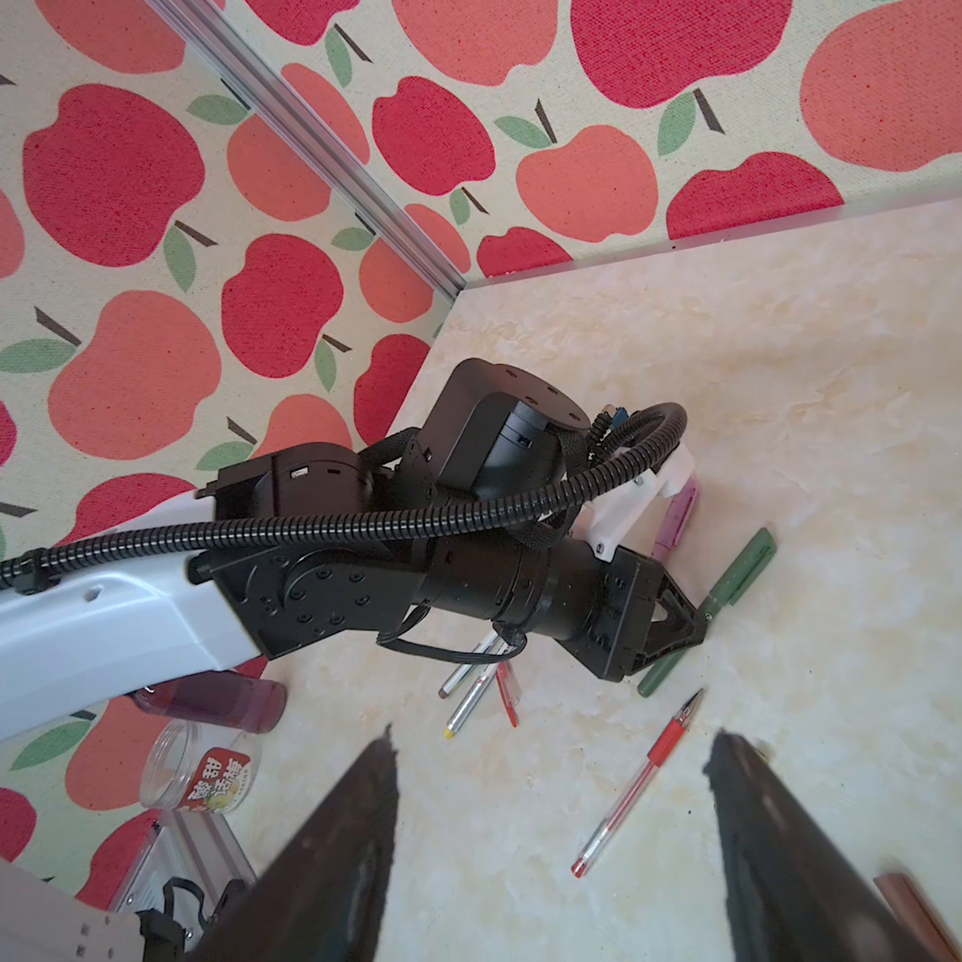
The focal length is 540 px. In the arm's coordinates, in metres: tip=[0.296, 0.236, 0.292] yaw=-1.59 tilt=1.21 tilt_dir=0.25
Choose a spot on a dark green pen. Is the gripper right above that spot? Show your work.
Dark green pen: at (756, 555)
Where the gripper would land: (859, 853)
Offset right in the image ≈ -0.012 m
Offset up in the image ≈ 0.162 m
Image right, in the arm's axes = (cos(yaw), sin(yaw)) = (cos(-1.59), sin(-1.59)) = (-0.019, -1.000)
Image up, in the arm's axes = (-sin(yaw), cos(yaw)) = (1.000, -0.019)
Move = offset right × image right + offset up × image up = -0.012 × (-0.019, -1.000) + 0.162 × (1.000, -0.019) = (0.162, 0.009) m
Target = tip + move = (0.296, 0.236) + (0.162, 0.009) = (0.458, 0.245) m
Length of the move = √(0.162² + 0.009²) = 0.162 m
Lined up (within 0.02 m)? 0.162 ≥ 0.02, so no
